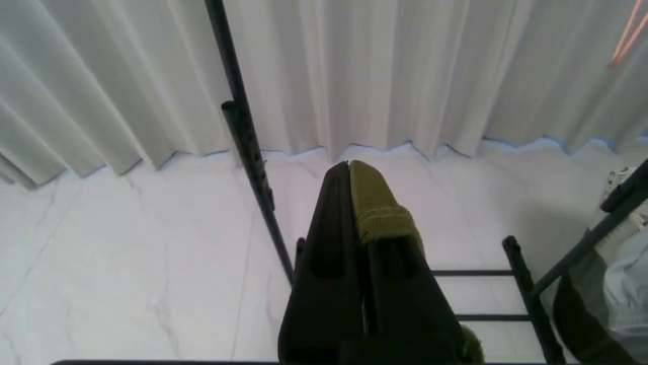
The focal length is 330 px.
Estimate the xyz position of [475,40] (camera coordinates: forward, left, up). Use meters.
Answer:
(1.038, -0.485, 0.458)

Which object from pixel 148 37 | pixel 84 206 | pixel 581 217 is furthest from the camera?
pixel 84 206

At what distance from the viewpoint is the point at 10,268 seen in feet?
3.827

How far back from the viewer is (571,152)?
1373 mm

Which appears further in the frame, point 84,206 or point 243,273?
point 84,206

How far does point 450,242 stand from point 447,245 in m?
0.017

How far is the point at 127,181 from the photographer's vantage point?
1.409m

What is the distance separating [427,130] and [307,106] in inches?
19.34

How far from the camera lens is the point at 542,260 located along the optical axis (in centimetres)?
107.9

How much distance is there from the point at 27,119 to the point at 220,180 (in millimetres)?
731

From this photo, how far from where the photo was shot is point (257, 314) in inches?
40.18

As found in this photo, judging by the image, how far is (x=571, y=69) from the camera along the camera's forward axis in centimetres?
113.7

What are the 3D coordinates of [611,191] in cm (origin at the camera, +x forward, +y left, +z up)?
(71.3, -63.2, -1.7)

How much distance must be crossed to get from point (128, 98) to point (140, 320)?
30.79 inches

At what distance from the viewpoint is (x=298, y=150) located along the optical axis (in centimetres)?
140.6

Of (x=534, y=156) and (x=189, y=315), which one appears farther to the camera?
(x=534, y=156)

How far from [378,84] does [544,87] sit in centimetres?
60.7

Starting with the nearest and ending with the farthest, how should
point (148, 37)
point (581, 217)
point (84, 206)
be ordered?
point (148, 37)
point (581, 217)
point (84, 206)

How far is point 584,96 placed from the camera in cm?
122.2

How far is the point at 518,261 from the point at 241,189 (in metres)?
1.044

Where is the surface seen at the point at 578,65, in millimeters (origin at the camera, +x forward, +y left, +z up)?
(1130, -888, 411)

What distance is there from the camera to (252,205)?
1.293 metres

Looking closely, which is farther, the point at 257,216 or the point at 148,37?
the point at 257,216
